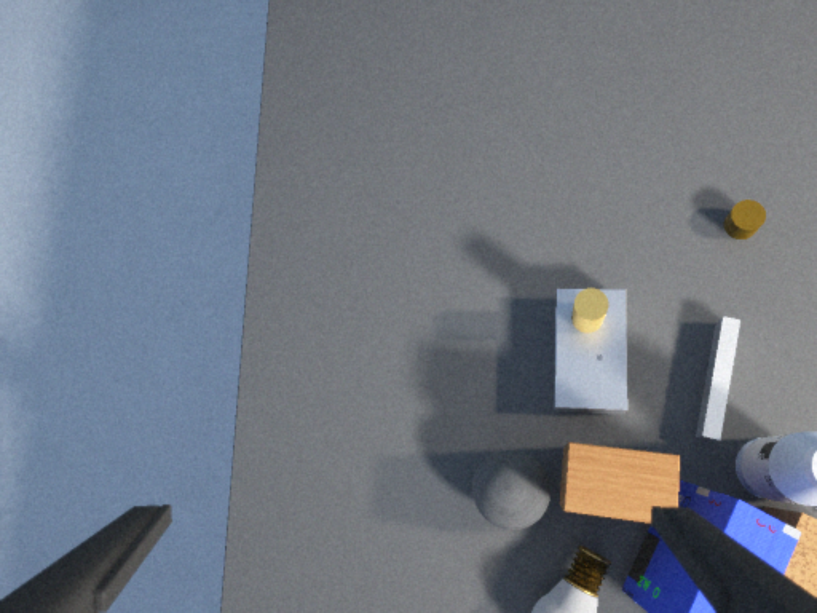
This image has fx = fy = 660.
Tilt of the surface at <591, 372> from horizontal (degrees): 0
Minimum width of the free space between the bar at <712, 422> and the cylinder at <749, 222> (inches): 3
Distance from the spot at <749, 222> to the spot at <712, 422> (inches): 6
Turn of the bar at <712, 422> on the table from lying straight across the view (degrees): 75
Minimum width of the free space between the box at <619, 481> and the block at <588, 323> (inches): 1
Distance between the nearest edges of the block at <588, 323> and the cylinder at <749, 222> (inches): 4
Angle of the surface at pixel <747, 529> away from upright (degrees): 73
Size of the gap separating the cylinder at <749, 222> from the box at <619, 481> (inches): 7
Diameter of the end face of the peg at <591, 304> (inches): 1
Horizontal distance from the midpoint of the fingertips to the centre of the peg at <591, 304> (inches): 5
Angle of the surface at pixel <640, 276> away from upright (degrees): 90
